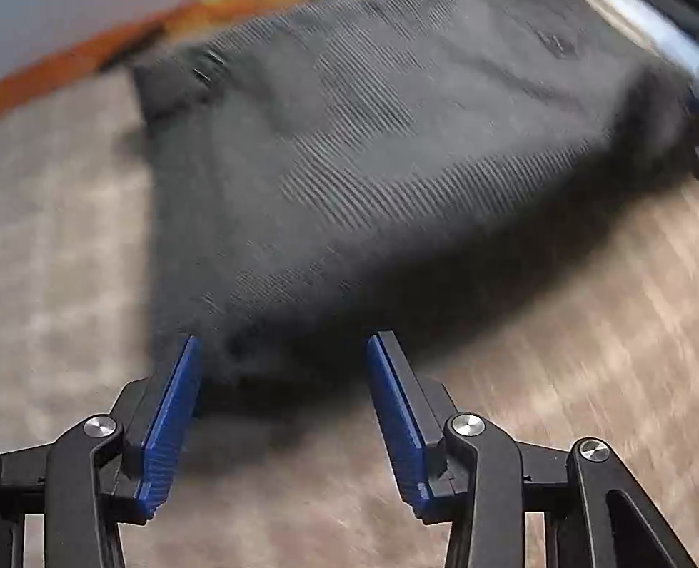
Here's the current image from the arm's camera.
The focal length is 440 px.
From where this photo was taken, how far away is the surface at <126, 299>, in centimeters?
The surface at <126, 299> sits about 20.0 centimeters away.
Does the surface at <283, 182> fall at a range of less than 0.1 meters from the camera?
no
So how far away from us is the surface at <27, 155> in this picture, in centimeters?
Its depth is about 25.7 centimeters.
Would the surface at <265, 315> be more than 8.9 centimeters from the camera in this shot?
yes
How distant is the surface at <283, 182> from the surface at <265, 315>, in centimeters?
About 9.0 centimeters.
